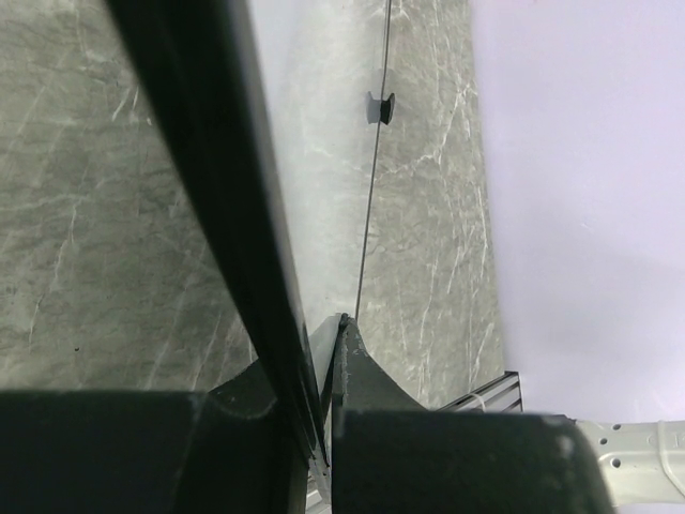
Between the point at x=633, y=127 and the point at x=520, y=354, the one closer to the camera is the point at x=633, y=127.
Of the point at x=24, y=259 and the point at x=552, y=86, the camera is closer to the point at x=24, y=259.
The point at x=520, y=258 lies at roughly 29in from the camera.
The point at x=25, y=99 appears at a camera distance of 8in.
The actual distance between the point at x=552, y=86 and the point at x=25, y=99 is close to 30in.
